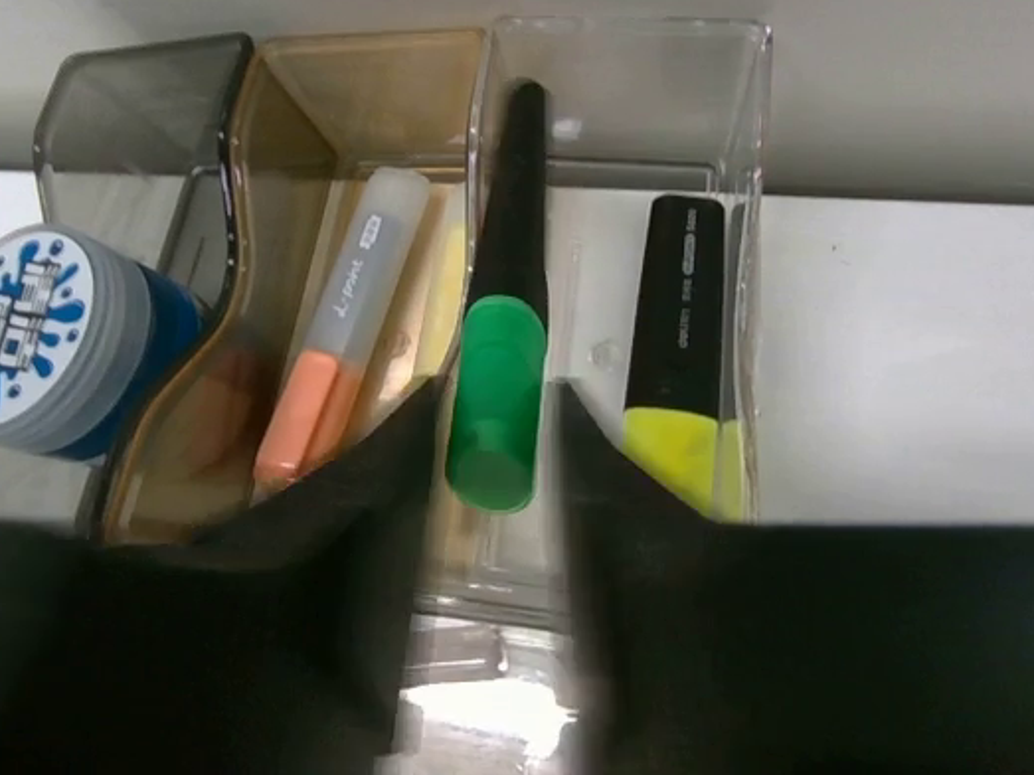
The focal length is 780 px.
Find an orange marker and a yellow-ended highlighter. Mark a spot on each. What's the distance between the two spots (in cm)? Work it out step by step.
Orange marker: at (341, 352), depth ~ 25.3 cm
Yellow-ended highlighter: at (679, 343), depth ~ 23.1 cm
Offset in the image plane ~ 10.6 cm
Depth offset = 25.3 - 23.1 = 2.2 cm
Straight-line distance = sqrt(offset in the image plane**2 + depth offset**2) = sqrt(10.6**2 + 2.2**2) = 10.8 cm
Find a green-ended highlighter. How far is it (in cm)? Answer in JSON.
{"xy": [513, 263], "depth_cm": 15.5}
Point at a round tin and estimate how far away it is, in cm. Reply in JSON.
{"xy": [22, 343], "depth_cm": 21.1}
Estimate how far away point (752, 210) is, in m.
0.23
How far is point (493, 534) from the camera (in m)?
0.23
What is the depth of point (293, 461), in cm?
23.7
